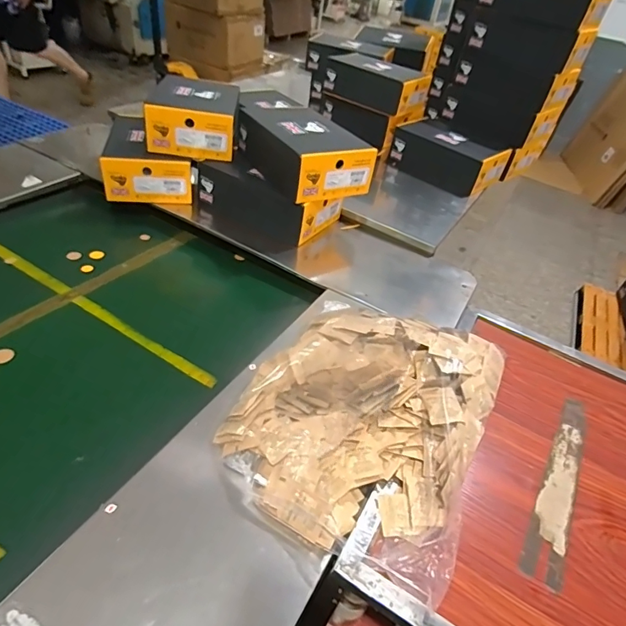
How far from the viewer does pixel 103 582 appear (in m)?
0.484

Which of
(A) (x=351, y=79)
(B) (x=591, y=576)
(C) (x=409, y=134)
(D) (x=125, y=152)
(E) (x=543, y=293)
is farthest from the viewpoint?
(E) (x=543, y=293)

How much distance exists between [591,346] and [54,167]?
1.567 metres

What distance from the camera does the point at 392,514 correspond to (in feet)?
1.811

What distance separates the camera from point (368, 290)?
1105 mm

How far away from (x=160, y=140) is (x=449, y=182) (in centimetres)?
84.6

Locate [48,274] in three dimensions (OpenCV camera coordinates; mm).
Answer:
(-544, -80, 895)

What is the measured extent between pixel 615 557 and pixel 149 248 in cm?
104.1

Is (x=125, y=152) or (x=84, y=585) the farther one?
(x=125, y=152)

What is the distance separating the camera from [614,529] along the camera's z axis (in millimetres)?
592

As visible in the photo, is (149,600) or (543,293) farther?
(543,293)

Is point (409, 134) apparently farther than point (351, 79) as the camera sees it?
No

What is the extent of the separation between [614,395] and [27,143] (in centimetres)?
169.2

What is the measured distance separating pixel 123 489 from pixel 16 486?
0.493 feet

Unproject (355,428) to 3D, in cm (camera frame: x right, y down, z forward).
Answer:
(6.0, 16.2, 61.0)

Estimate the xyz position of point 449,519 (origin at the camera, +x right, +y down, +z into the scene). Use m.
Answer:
(0.171, 0.258, 0.545)

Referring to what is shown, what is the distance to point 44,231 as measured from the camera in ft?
3.487

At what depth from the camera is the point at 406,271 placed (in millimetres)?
1072

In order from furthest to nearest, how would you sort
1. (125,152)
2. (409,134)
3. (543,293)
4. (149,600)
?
(543,293)
(409,134)
(125,152)
(149,600)

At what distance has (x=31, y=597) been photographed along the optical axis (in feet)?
1.526

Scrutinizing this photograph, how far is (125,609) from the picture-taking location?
18.48 inches

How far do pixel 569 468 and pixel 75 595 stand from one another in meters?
0.670

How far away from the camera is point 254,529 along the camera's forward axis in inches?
21.28
